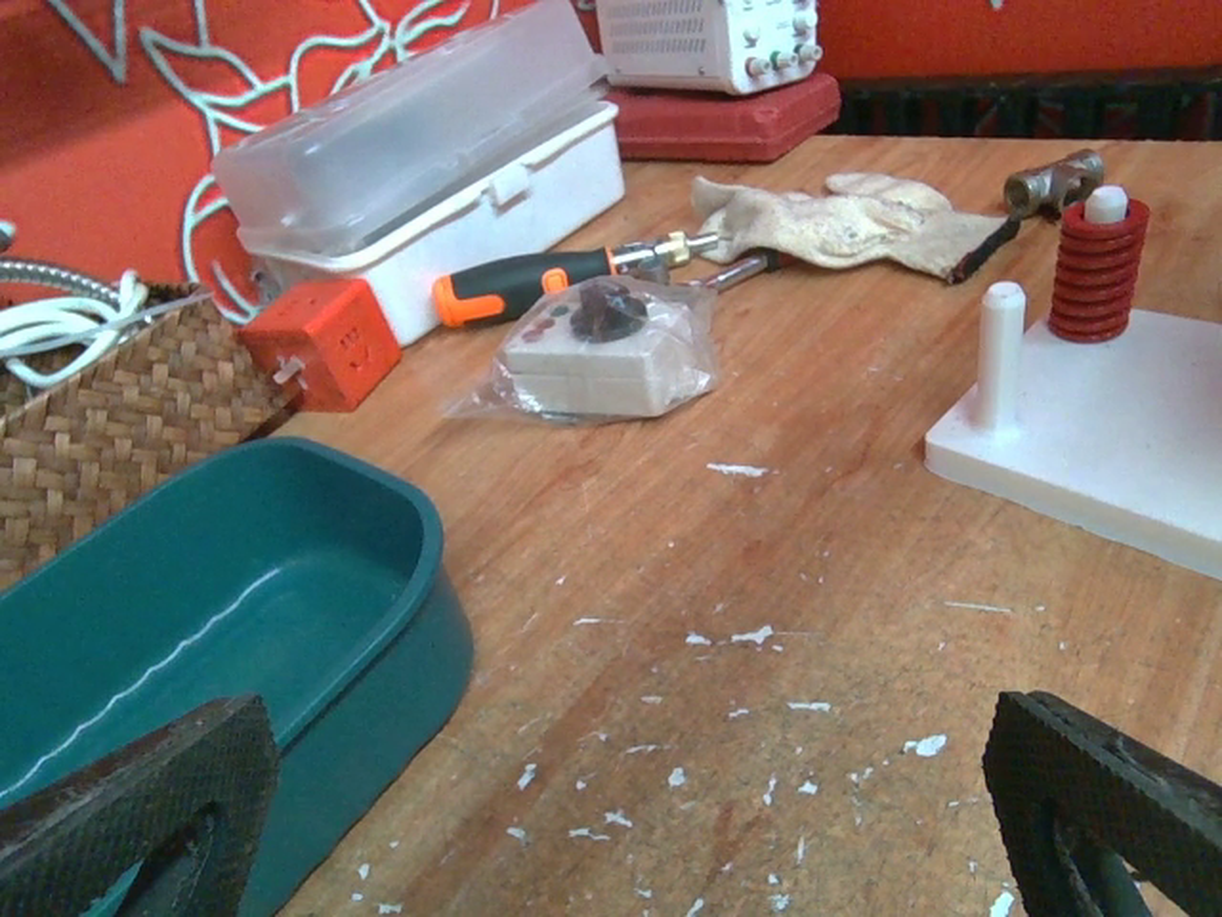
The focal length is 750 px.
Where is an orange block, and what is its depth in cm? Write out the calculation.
Location: (329, 325)
Edge pixels: (286, 293), (367, 392)
Size in the image = √((367 − 286)² + (392 − 293)²) = 128 px
Actual size ≈ 7.9 cm
Distance from the camera = focal length × actual size ÷ size in the image = 750 × 7.9 ÷ 128 = 46.3 cm
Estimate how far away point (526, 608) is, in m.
0.295
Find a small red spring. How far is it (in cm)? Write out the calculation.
Location: (1100, 253)
Edge pixels: (1089, 341), (1104, 223)
Size in the image = √((1104 − 1089)² + (341 − 223)²) = 119 px
Actual size ≈ 5.0 cm
Distance from the camera = focal length × actual size ÷ size in the image = 750 × 5.0 ÷ 119 = 31.5 cm
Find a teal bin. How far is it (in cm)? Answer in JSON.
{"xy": [277, 574], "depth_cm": 33.6}
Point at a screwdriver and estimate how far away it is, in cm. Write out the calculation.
Location: (499, 291)
Edge pixels: (436, 303), (710, 249)
Size in the image = √((710 − 436)² + (303 − 249)²) = 279 px
Actual size ≈ 18.0 cm
Distance from the camera = focal length × actual size ÷ size in the image = 750 × 18.0 ÷ 279 = 48.4 cm
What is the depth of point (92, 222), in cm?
50.4
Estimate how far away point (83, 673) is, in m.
0.293
